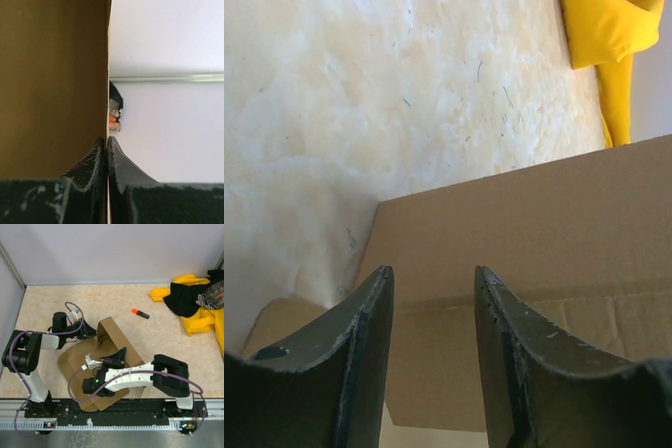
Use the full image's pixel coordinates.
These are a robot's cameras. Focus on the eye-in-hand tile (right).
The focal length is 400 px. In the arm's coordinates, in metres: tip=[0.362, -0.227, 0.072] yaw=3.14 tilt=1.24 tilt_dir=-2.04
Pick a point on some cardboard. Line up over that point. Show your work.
Cardboard: at (610, 225)
Going straight down, the gripper lands at: (329, 276)
Offset right in the picture ≈ 0.025 m
Offset up in the picture ≈ 0.017 m
Picture right, in the arm's axes = (cos(yaw), sin(yaw)) = (cos(3.14), sin(3.14)) = (-1.000, 0.002)
Picture up, in the arm's axes = (-sin(yaw), cos(yaw)) = (-0.002, -1.000)
Move = offset right × picture right + offset up × picture up = 0.025 × (-1.000, 0.002) + 0.017 × (-0.002, -1.000) = (-0.025, -0.017) m
Target = tip + move = (0.362, -0.227) + (-0.025, -0.017) = (0.337, -0.244) m
Distance to move = √((-0.025)² + (-0.017)²) = 0.030 m
Lined up already (within 0.02 m)? 0.030 ≥ 0.02, so no
